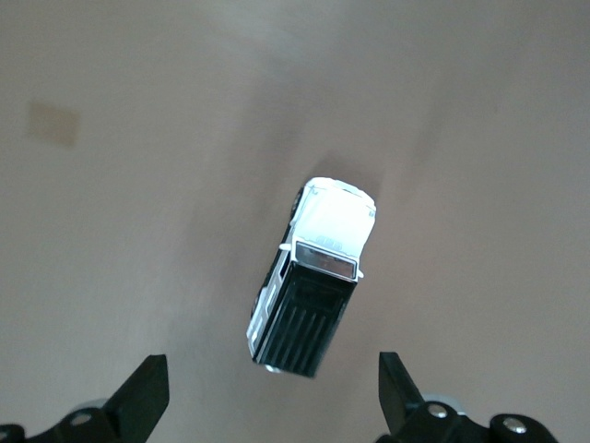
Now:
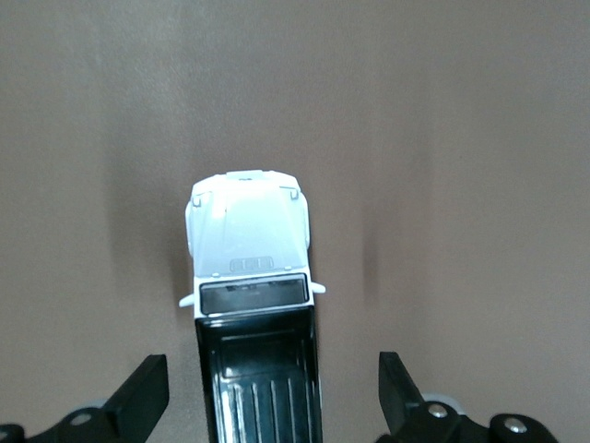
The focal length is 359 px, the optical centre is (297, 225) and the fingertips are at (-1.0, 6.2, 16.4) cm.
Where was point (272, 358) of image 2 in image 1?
[322, 301]
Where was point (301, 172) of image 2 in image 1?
[377, 202]
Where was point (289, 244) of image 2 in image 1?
[355, 240]
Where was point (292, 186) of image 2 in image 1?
[373, 208]
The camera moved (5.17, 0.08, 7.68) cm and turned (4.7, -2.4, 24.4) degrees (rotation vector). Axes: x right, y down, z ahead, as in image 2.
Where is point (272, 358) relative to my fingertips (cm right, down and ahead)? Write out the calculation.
In image 1: (322, 301)
Lens distortion: small
Without the rotation = (322, 301) rotated by (-4.7, 2.4, -24.4) degrees = (374, 311)
Shift in x = 374 - 272 = 102 px
Pixels from centre = 374 - 297 = 77 px
Depth = (focal length * move right - pixels from centre * move ahead) / shift = (359 * 5.17 - 77 * 7.68) / 102 = (1856.03 - 591.36) / 102 = 1264.67 / 102 = 12.4 cm
Right of the camera = (x - centre x) * depth / focal length = (272 - 297) * 12.4 / 359 = -0.9 cm
Down from the camera = (y - centre y) * depth / focal length = (358 - 225) * 12.4 / 359 = 4.6 cm
Offset = (right, down, depth) - fingertips = (-0.9, 4.6, 12.4) - (-1.0, 6.2, 16.4) = (0.1, -1.6, -4.0) cm
Would closing now pinch that exact spot? no
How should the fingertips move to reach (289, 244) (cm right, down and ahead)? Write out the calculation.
In image 1: (355, 240)
Lens distortion: small
Without the rotation = (355, 240) rotated by (-4.7, 2.4, -24.4) degrees = (378, 240)
Shift in x = 378 - 289 = 89 px
Pixels from centre = 378 - 297 = 81 px
Depth = (focal length * move right - pixels from centre * move ahead) / shift = (359 * 5.17 - 81 * 7.68) / 89 = (1856.03 - 622.08) / 89 = 1233.95 / 89 = 13.9 cm
Right of the camera = (x - centre x) * depth / focal length = (289 - 297) * 13.9 / 359 = -0.3 cm
Down from the camera = (y - centre y) * depth / focal length = (244 - 225) * 13.9 / 359 = 0.7 cm
Offset = (right, down, depth) - fingertips = (-0.3, 0.7, 13.9) - (-1.0, 6.2, 16.4) = (0.7, -5.5, -2.5) cm
Would closing now pinch that exact spot? no
